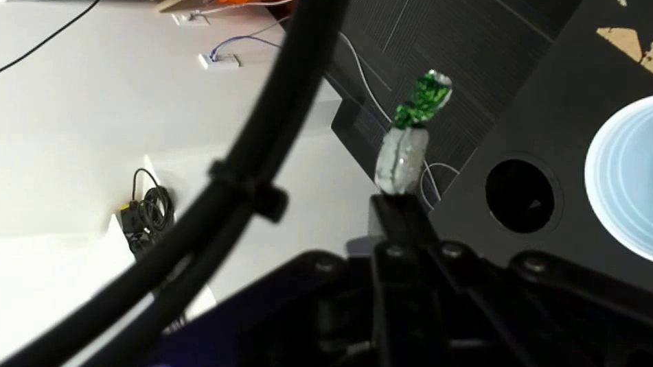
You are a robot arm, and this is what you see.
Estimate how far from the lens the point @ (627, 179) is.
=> Around 331 millimeters
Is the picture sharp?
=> No, it's somewhat blurry.
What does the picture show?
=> A black gripper is at or near a small item with shiny green and whitish wrapping, above a dark table with a round hole and part of a pale blue round dish, with cables and a white wall beyond.
